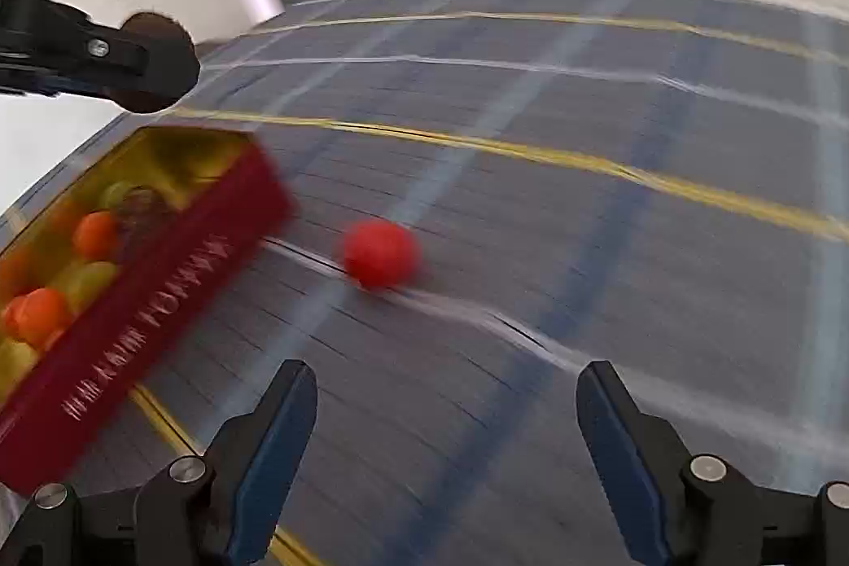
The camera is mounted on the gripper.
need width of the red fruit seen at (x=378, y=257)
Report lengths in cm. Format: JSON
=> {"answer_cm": 3.1}
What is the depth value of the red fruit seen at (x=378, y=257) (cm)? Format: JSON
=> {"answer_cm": 20.4}
